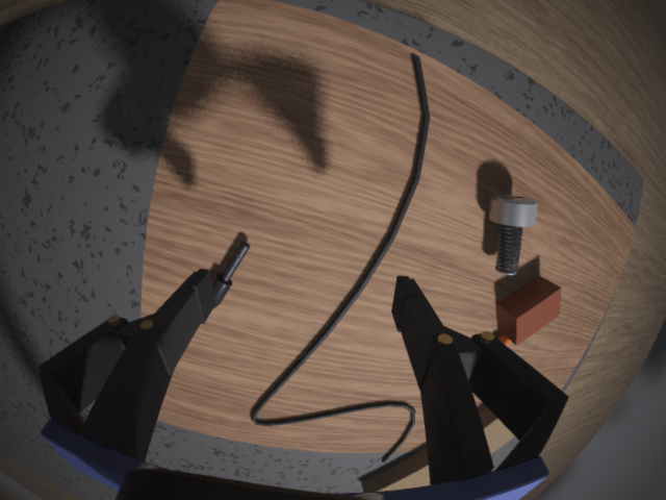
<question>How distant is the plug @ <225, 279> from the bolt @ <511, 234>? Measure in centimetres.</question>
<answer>About 20.6 cm.</answer>
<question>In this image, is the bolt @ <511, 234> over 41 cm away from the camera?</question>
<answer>Nope.</answer>
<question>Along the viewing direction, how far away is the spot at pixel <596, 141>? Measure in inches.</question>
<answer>About 8.0 in.</answer>
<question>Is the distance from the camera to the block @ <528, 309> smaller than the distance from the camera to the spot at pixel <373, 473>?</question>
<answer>Yep.</answer>
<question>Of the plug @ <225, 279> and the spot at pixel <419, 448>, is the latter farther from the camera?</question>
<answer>Yep.</answer>
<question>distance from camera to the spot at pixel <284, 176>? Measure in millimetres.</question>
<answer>About 176 mm.</answer>
